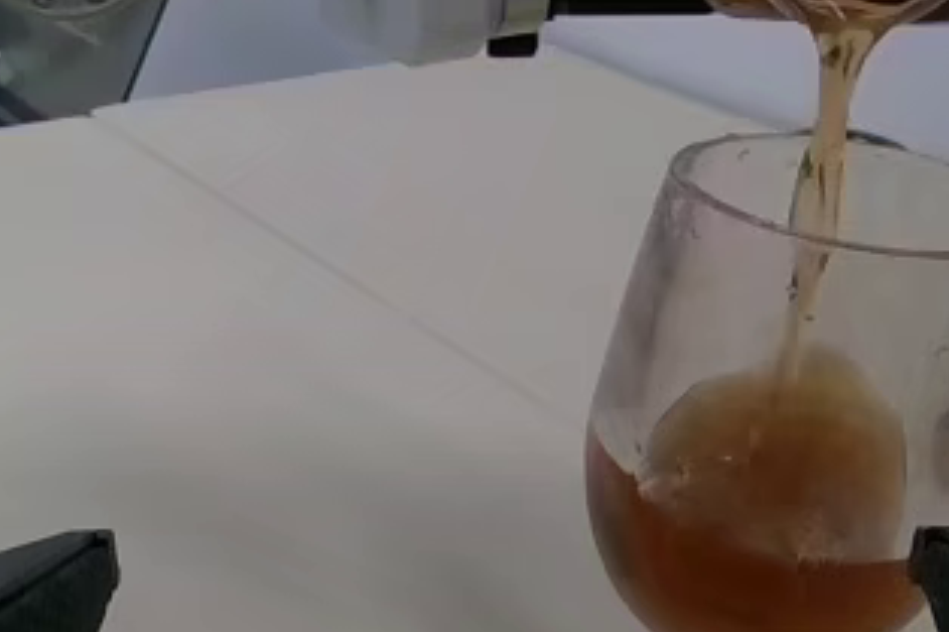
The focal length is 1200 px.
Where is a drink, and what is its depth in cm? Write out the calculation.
Pixel: (751, 533)
Endpoints: (607, 573), (904, 481)
Size in pixels = √((904 - 607)² + (573 - 481)²) = 311 px
Real size ≈ 5.2 cm
Distance from the camera = focal length × real size / size in pixels = 1200 × 5.2 / 311 = 20.1 cm
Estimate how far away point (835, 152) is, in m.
0.189
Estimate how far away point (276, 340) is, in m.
0.504
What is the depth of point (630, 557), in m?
0.206
